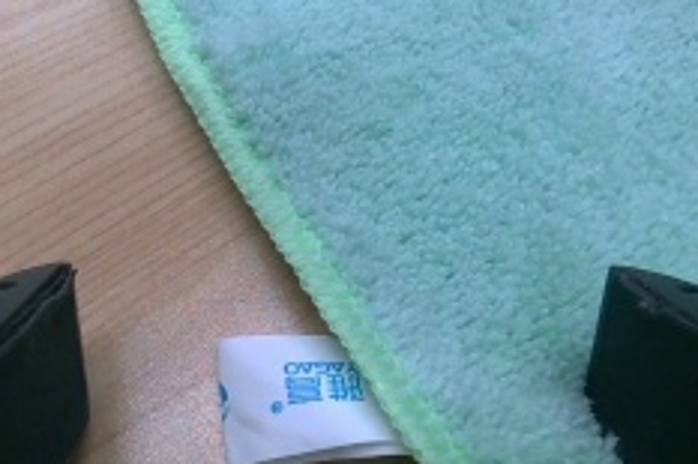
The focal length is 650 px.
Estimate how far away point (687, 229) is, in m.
0.10
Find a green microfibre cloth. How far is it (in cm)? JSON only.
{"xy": [501, 124], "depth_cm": 11.2}
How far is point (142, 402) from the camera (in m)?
0.10
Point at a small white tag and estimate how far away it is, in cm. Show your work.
Pixel: (304, 417)
Opposite edges: (304, 336), (316, 459)
Size in pixels = √((316 - 304)² + (459 - 336)²) = 124 px
Actual size ≈ 1.8 cm
Distance from the camera = focal length × actual size / size in pixels = 650 × 1.8 / 124 = 9.4 cm
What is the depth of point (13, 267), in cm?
11.2
